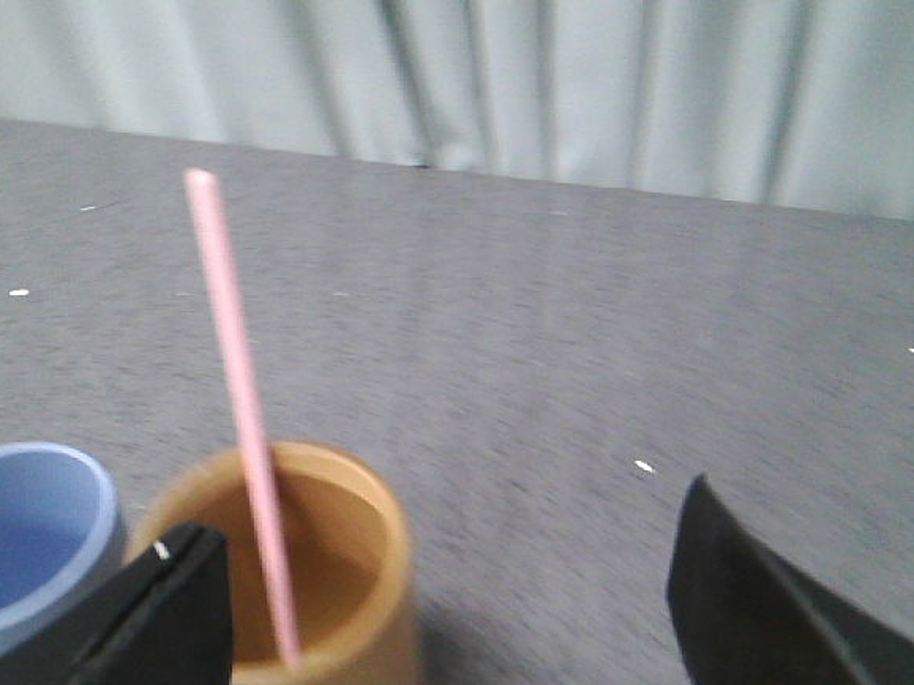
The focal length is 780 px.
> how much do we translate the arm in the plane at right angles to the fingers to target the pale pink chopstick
7.5 centimeters left; 3.8 centimeters up
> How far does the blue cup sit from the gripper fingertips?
25.7 centimeters
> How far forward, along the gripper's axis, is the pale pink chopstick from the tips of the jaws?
14.8 centimeters
